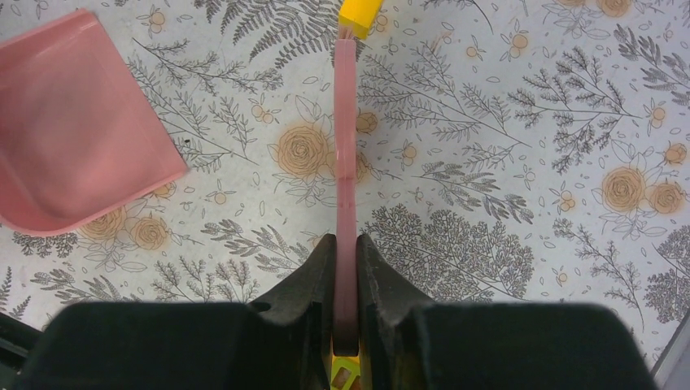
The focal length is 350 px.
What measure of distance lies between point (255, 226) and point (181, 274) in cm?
7.3

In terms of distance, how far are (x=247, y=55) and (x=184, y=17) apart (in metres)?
0.057

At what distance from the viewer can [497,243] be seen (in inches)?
11.84

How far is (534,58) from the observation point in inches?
11.51

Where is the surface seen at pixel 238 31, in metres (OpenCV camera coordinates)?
(-0.087, -0.134, 0.278)

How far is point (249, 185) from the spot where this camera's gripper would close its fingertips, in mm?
161

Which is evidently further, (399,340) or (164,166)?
(164,166)

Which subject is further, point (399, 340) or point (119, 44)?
point (119, 44)

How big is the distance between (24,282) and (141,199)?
0.381 feet

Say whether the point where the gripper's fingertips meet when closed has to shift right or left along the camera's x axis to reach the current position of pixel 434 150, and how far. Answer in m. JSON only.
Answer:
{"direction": "right", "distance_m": 0.072}

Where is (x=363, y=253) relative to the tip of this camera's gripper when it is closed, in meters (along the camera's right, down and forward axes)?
(0.006, 0.000, -0.032)

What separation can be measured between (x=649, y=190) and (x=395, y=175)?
226 mm

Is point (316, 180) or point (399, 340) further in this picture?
point (316, 180)

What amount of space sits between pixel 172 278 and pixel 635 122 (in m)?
0.414

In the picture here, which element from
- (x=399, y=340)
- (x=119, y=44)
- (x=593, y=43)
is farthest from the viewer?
(x=593, y=43)

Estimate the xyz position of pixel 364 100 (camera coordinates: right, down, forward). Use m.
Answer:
(0.013, -0.081, 0.287)

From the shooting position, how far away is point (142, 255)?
0.286m

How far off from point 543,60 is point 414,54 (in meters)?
0.110

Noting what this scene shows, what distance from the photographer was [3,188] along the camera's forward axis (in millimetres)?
264

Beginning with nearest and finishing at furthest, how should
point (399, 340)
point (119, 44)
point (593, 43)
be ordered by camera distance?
point (399, 340) → point (119, 44) → point (593, 43)

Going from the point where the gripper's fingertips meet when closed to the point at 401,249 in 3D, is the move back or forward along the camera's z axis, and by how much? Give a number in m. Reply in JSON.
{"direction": "forward", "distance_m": 0.147}

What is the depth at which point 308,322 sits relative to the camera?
0.215 ft

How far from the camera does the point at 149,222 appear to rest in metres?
0.284

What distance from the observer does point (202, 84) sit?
0.280 meters

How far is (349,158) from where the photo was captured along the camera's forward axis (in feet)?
0.505

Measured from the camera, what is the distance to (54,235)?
0.265m

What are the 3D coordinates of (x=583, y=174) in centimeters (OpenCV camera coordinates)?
(20.3, -2.1, 30.1)
